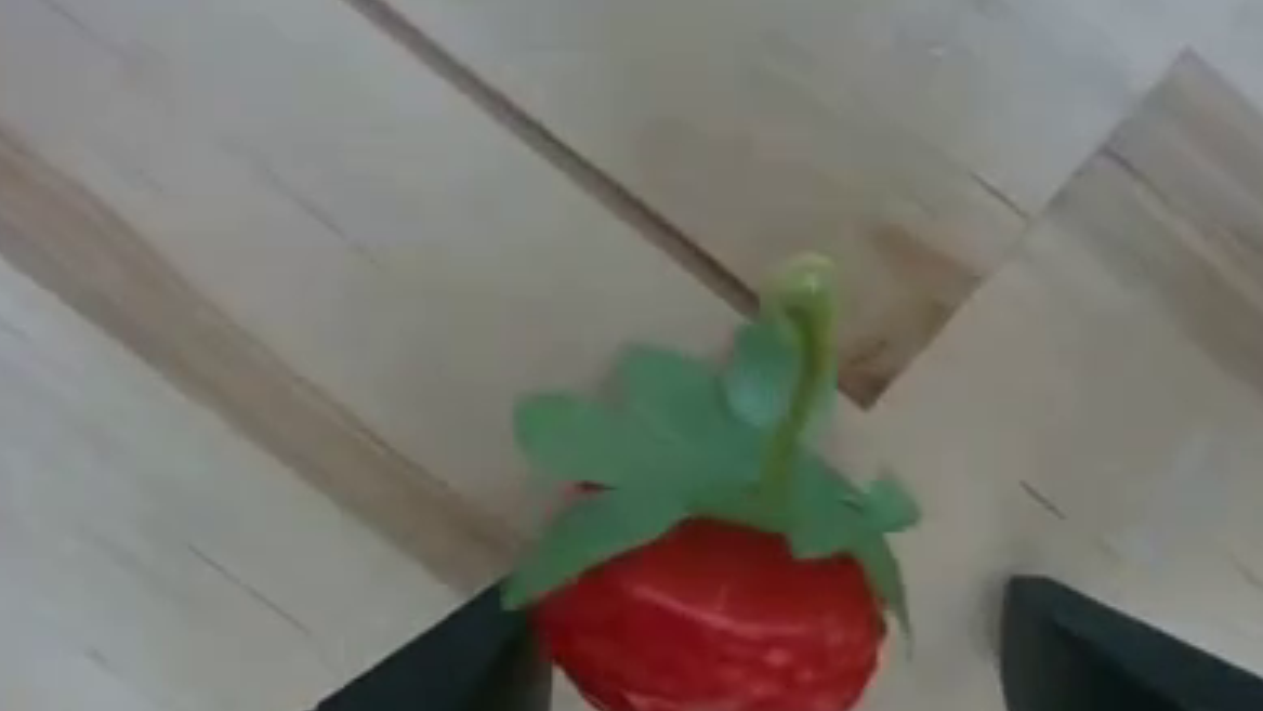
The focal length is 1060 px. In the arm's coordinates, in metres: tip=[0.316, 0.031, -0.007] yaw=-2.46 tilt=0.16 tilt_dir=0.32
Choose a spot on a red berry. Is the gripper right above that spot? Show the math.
Red berry: at (715, 631)
Going straight down, the gripper lands at: (806, 616)
Gap right in the picture ≈ -0.008 m
Gap up in the picture ≈ 0.005 m
Picture right, in the arm's axes = (cos(yaw), sin(yaw)) = (cos(-2.46), sin(-2.46)) = (-0.777, -0.630)
Picture up, in the arm's axes = (-sin(yaw), cos(yaw)) = (0.630, -0.777)
Move = gap right × picture right + gap up × picture up = -0.008 × (-0.777, -0.630) + 0.005 × (0.630, -0.777) = (0.009, 0.001) m
Target = tip + move = (0.316, 0.031) + (0.009, 0.001) = (0.325, 0.032) m
Length of the move = √(0.009² + 0.001²) = 0.009 m
Lined up (within 0.02 m)? 0.009 < 0.02, so yes
